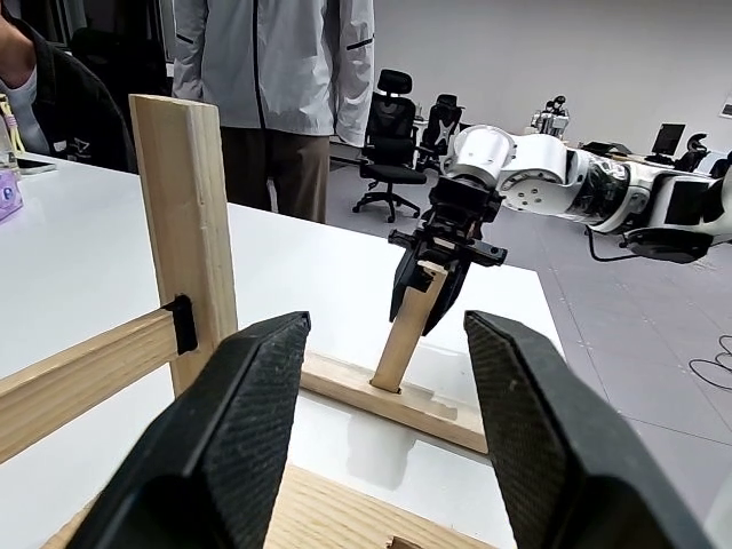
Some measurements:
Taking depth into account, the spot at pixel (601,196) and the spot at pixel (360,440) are 13 inches apart.
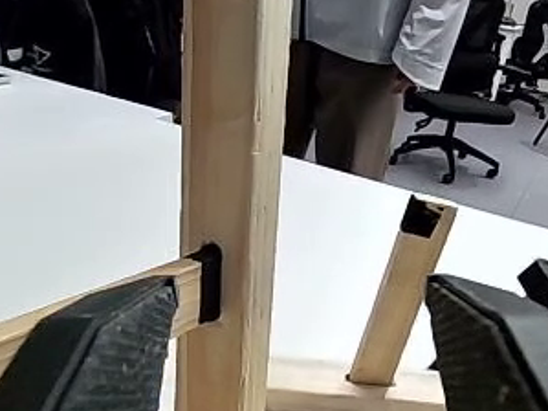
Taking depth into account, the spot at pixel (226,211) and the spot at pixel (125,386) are 5 inches apart.
